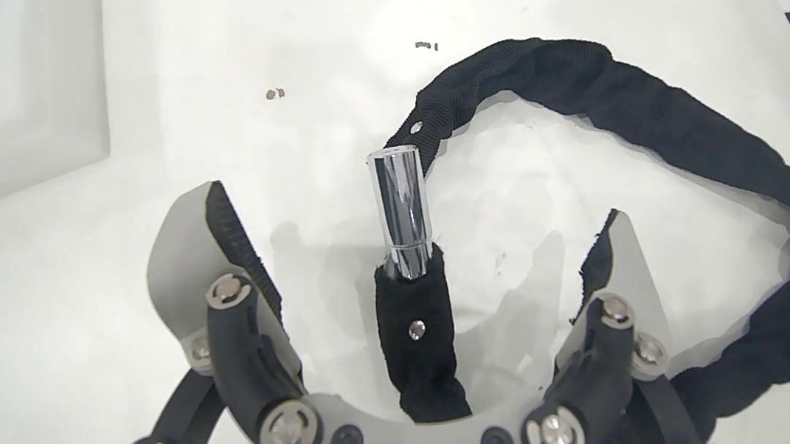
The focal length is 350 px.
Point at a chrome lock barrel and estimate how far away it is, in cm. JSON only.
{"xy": [400, 202], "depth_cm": 11.6}
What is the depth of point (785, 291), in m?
0.145
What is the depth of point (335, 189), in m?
0.162
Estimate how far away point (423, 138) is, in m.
0.153
